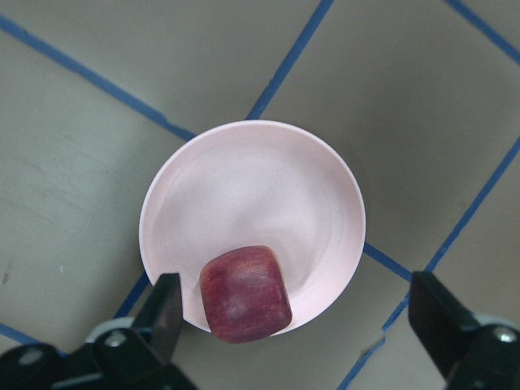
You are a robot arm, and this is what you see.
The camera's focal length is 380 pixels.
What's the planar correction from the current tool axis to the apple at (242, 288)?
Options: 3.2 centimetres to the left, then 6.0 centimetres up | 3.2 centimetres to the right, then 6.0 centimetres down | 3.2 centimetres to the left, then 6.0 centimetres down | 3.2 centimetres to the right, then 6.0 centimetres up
3.2 centimetres to the left, then 6.0 centimetres down
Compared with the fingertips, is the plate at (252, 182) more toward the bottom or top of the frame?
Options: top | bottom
top
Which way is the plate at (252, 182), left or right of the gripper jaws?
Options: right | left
left
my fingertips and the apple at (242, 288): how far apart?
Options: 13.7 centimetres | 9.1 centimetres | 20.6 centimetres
13.7 centimetres
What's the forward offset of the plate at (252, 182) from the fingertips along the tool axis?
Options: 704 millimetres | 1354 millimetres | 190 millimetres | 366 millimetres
190 millimetres
